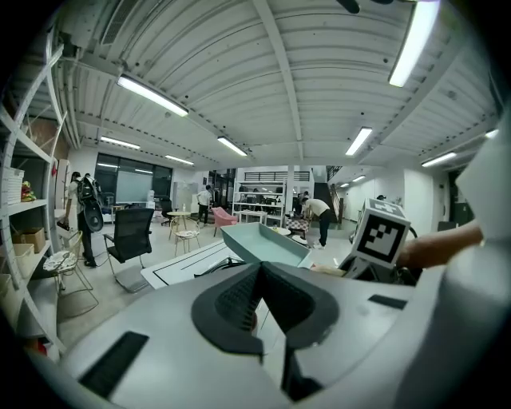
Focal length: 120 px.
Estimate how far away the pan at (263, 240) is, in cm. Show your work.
True span ≈ 22.8 cm
Opposite edges: (223, 239), (305, 247)
Span in the image = sqrt((305 - 223)^2 + (247 - 239)^2) = 82 px
Distance = focal length * true span / span in the image = 120 * 22.8 / 82 = 33.4 cm
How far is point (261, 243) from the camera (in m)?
0.36
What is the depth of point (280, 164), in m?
4.26
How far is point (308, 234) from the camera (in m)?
4.04
